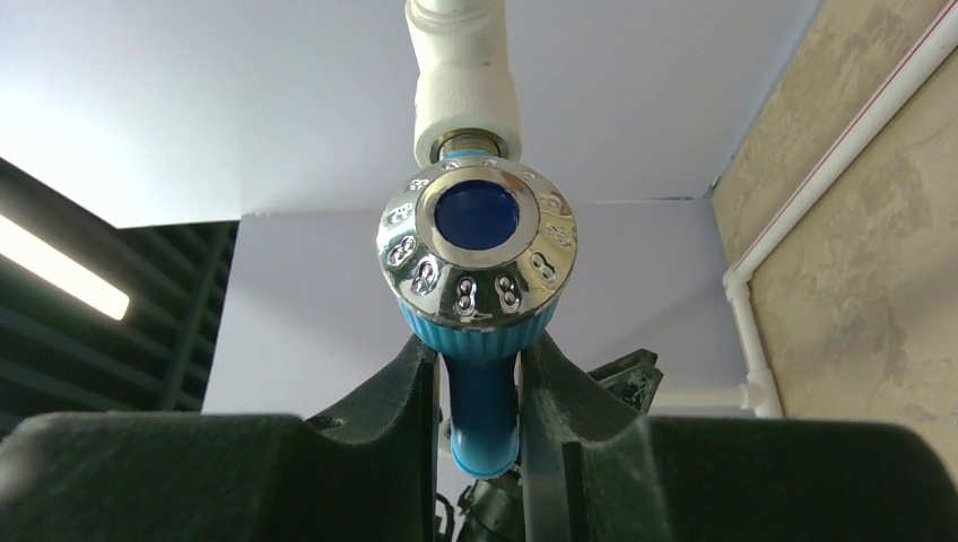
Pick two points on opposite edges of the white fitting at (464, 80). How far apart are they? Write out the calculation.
Real size ≈ 3.3 cm
Edge pixels: (417, 83), (512, 77)
Size in pixels = √((512 - 417)² + (83 - 77)²) = 95 px
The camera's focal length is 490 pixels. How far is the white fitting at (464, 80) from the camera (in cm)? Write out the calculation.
Distance from the camera = focal length · real size / size in pixels = 490 · 3.3 / 95 = 17.0 cm
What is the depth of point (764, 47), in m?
0.633
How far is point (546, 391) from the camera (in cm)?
9.1
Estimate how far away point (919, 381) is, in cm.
44.1
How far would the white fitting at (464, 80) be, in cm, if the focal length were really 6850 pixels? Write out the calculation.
Distance from the camera = focal length · real size / size in pixels = 6850 · 3.3 / 95 = 237.9 cm
